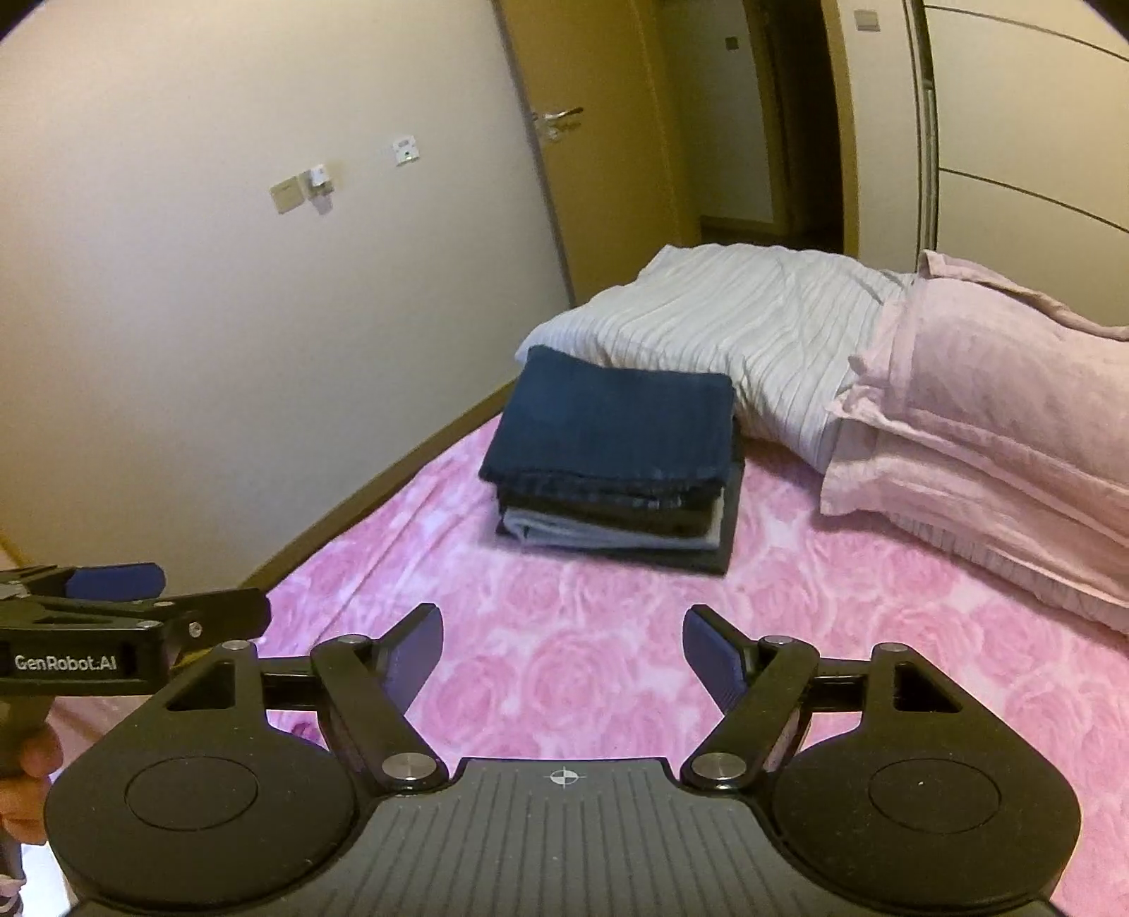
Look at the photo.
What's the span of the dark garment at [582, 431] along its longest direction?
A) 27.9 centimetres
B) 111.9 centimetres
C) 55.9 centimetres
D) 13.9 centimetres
A)
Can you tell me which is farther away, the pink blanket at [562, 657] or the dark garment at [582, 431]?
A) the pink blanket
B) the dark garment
B)
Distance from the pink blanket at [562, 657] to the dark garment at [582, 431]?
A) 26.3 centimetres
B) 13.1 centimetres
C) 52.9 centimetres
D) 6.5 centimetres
A)
